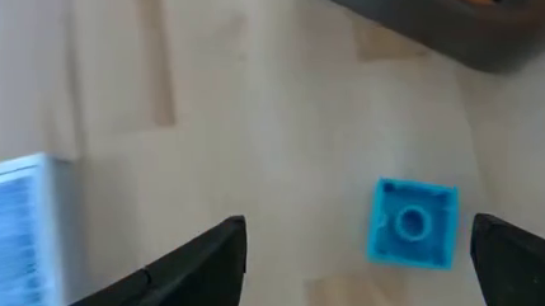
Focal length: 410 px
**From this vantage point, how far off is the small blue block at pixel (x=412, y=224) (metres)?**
0.16

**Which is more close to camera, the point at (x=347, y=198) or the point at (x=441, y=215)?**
point at (x=441, y=215)

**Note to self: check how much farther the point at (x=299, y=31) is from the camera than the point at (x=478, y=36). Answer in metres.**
0.04

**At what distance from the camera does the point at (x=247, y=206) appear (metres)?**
0.18

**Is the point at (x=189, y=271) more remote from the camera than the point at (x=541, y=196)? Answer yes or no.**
no

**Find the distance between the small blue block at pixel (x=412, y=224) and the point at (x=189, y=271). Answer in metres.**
0.11

